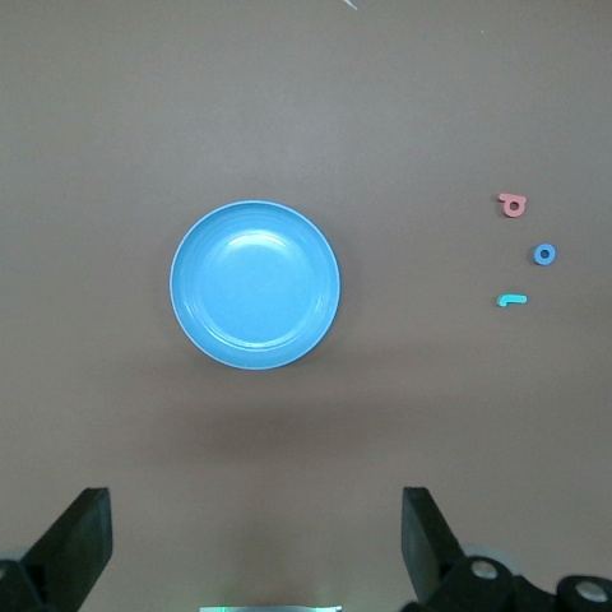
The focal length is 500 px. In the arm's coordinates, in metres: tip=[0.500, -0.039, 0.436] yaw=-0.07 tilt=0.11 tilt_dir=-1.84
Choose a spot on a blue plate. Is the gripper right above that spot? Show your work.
Blue plate: at (255, 286)
Where the gripper would land: (288, 293)
Offset right in the picture ≈ -0.039 m
Offset up in the picture ≈ 0.009 m
Picture right, in the arm's axes = (cos(yaw), sin(yaw)) = (cos(-0.07), sin(-0.07)) = (0.998, -0.070)
Picture up, in the arm's axes = (-sin(yaw), cos(yaw)) = (0.070, 0.998)
Move = offset right · picture right + offset up · picture up = -0.039 · (0.998, -0.070) + 0.009 · (0.070, 0.998) = (-0.038, 0.012) m
Goal = tip + move = (0.500, -0.039) + (-0.038, 0.012) = (0.462, -0.027) m
Distance to move = √((-0.038)² + 0.012²) = 0.040 m
Lined up (within 0.02 m)? 0.040 ≥ 0.02, so no
